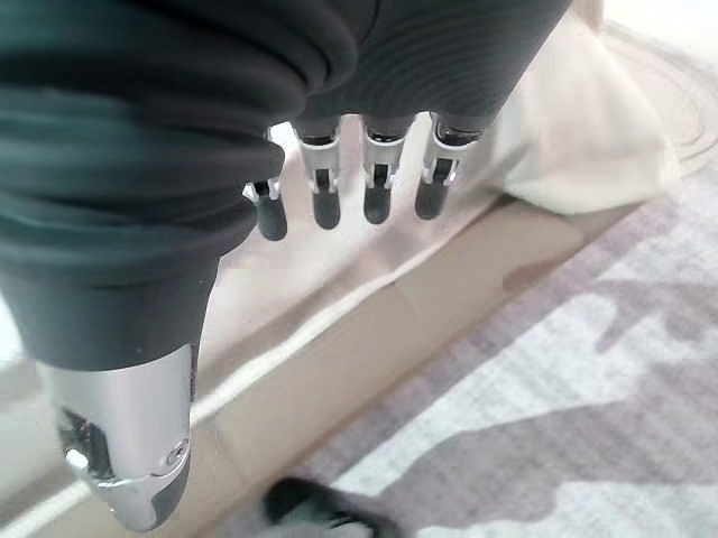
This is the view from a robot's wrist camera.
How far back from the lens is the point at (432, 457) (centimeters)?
About 51.4 centimeters.
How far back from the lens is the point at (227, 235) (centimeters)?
About 6.3 centimeters.
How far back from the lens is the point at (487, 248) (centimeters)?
About 37.7 centimeters.
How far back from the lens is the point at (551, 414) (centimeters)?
About 52.9 centimeters.
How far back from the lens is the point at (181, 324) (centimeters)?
About 6.3 centimeters.
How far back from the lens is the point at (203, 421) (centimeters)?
About 31.6 centimeters.
